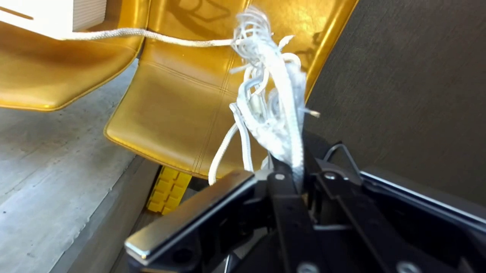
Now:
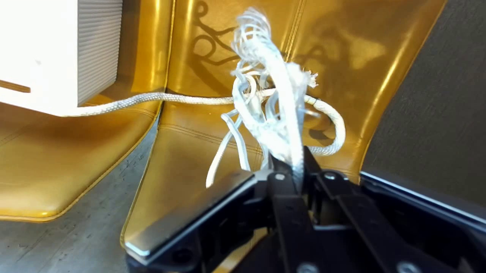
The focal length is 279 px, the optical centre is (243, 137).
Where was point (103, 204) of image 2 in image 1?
[90, 130]
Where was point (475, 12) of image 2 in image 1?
out of view
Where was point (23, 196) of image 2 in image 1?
[30, 93]
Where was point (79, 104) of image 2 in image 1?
[74, 30]
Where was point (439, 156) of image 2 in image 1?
[398, 126]
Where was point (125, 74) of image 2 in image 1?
[112, 14]
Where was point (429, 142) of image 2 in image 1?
[391, 113]
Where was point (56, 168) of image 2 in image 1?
[54, 79]
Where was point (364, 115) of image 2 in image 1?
[309, 64]
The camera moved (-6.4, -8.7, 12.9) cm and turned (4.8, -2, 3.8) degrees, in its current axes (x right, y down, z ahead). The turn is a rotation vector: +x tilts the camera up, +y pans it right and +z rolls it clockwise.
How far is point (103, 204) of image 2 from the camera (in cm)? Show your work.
Match in image 1: (90, 130)
Lens distortion: small
Corrected for the turn = (90, 130) rotated by (-4.8, 2, -3.8) degrees = (103, 163)
Parallax in y = 163 − 204 = -41 px
Pixels from centre = 163 − 137 = 26 px
Depth = (focal length × move down − pixels from centre × move ahead) / parallax = (279 × (-8.7) − 26 × 12.9) / (-41) = (-2427.3 − 335.4) / (-41) = -2762.7 / (-41) = 67.4 cm
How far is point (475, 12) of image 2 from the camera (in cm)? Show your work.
Match in image 1: out of view, so can't triangulate
Depth by eye ≈ 116.0 cm
